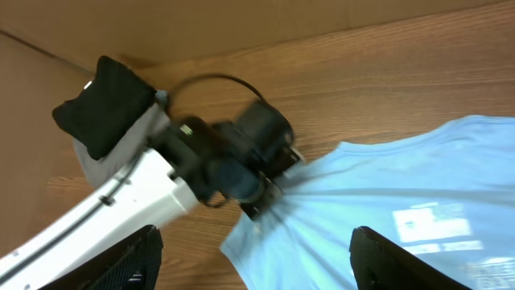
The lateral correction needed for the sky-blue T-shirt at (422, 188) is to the right.
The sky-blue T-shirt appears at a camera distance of seventeen inches.
